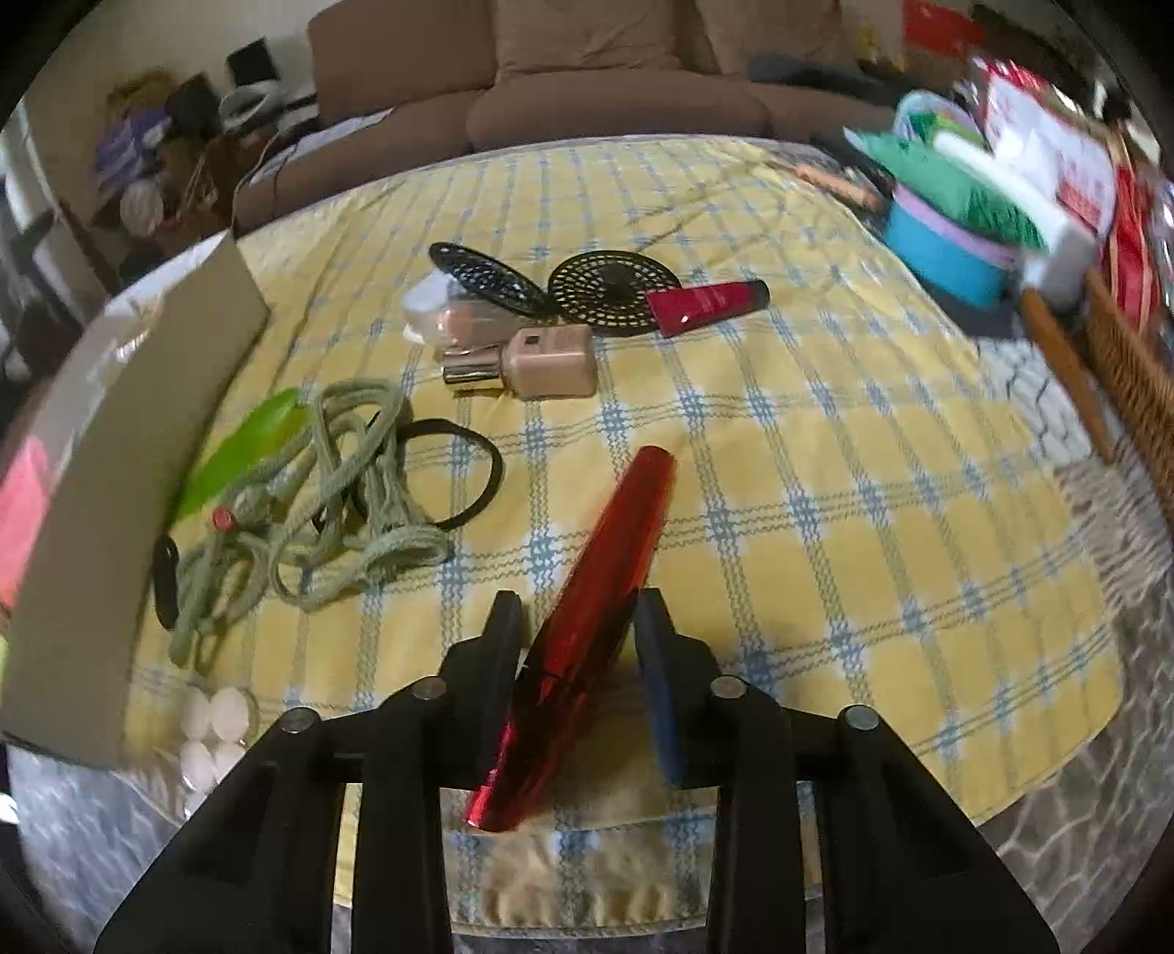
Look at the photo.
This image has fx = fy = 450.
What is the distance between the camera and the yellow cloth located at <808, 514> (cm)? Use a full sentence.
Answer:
Along the camera's viewing axis, the yellow cloth located at <808, 514> is 13.7 cm out.
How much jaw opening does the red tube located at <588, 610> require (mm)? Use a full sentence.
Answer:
The true width of the red tube located at <588, 610> is 21 mm.
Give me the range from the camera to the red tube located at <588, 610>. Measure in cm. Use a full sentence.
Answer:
The camera sees the red tube located at <588, 610> at a depth of 11.6 cm.
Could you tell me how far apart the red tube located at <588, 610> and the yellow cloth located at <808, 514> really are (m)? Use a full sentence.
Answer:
The 3D distance between the red tube located at <588, 610> and the yellow cloth located at <808, 514> comes to 0.081 m.
